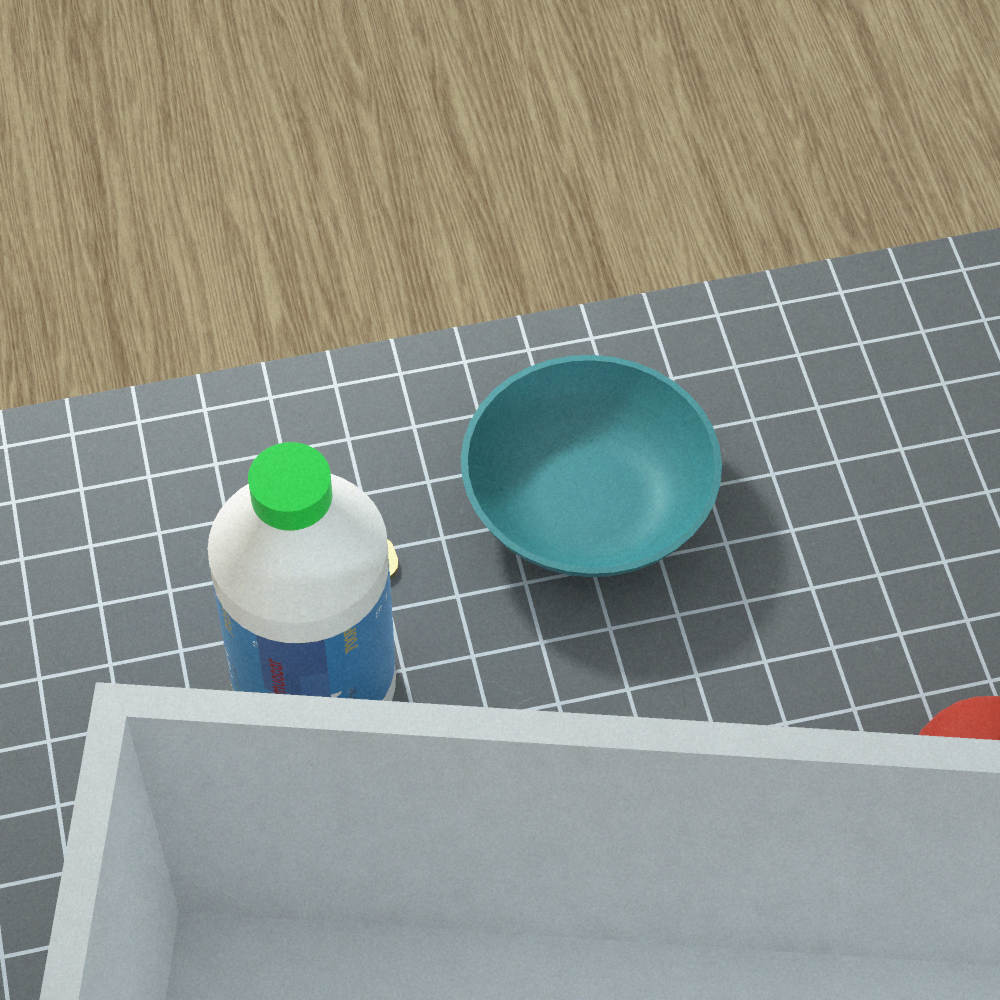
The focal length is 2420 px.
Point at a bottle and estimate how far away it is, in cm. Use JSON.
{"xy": [303, 582], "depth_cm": 89.2}
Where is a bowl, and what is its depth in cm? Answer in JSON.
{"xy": [591, 465], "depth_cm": 106.2}
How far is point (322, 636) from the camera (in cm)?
91.0
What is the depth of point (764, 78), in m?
2.315
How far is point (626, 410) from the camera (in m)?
1.066
